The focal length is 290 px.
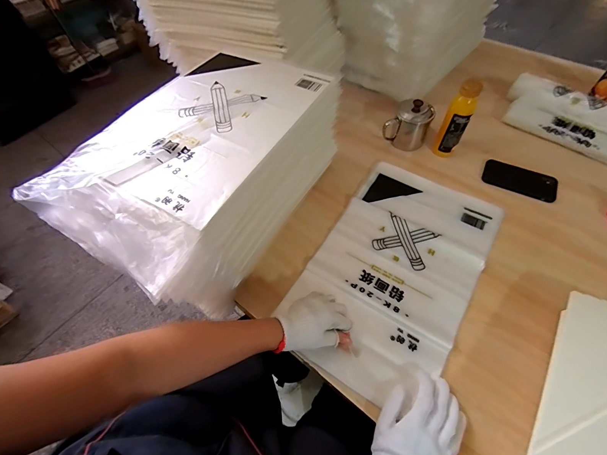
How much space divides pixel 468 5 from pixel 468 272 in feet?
2.00

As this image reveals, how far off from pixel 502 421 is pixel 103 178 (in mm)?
668

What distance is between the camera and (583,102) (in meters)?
0.71

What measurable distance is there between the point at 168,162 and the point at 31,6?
2221 millimetres

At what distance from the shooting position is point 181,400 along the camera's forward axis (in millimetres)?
454

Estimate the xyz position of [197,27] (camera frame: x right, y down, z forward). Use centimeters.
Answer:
(-25.1, -47.3, 68.9)

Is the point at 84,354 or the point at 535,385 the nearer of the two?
the point at 84,354

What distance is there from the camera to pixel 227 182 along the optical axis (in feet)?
1.31

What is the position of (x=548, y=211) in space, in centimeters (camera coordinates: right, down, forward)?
(51.6, -3.3, 62.0)

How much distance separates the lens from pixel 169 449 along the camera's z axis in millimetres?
396

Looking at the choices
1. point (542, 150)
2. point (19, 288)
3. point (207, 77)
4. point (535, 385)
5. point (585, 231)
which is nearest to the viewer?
point (535, 385)

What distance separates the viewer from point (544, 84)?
747 mm

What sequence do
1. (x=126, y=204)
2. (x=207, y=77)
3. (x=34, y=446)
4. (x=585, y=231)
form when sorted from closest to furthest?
(x=34, y=446), (x=126, y=204), (x=207, y=77), (x=585, y=231)

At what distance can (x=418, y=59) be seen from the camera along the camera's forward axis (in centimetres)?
73.3

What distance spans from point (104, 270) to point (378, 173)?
1406 mm

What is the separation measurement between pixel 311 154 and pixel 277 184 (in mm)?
120

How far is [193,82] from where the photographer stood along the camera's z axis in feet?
1.74

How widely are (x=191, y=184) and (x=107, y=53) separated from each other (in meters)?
2.51

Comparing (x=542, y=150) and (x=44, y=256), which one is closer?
(x=542, y=150)

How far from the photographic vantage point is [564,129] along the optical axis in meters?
0.70

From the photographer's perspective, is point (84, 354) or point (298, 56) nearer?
point (84, 354)

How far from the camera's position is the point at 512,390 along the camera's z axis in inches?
17.30

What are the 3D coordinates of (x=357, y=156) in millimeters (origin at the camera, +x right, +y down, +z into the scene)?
(134, -175, 727)
